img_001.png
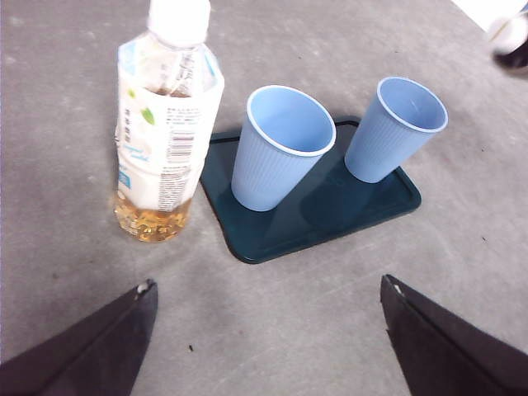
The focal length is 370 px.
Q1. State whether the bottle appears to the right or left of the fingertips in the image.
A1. Left

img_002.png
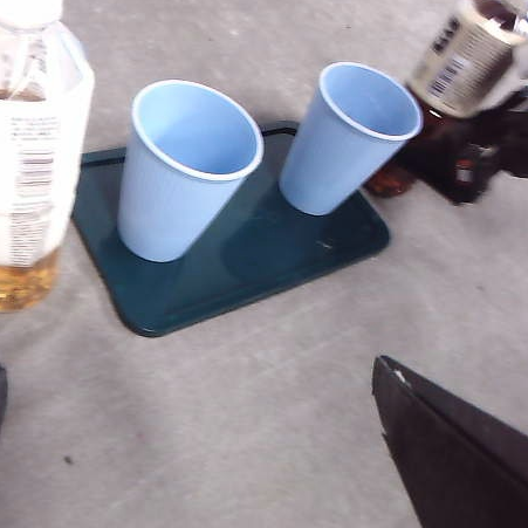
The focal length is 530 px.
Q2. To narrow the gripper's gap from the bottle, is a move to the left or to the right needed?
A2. Left

